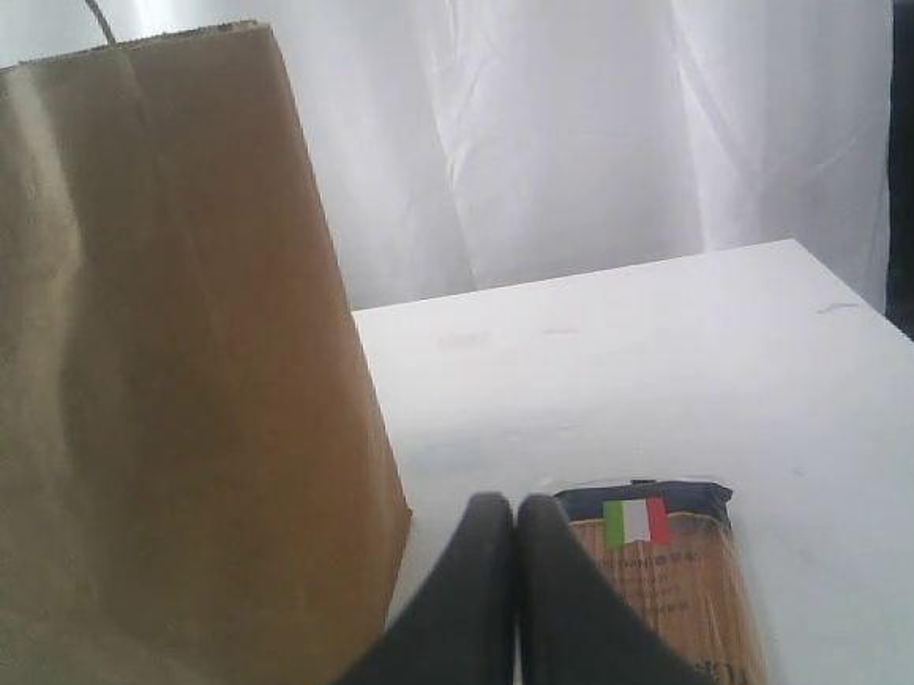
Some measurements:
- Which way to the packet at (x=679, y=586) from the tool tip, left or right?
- right
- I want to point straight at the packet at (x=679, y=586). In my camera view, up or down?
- down
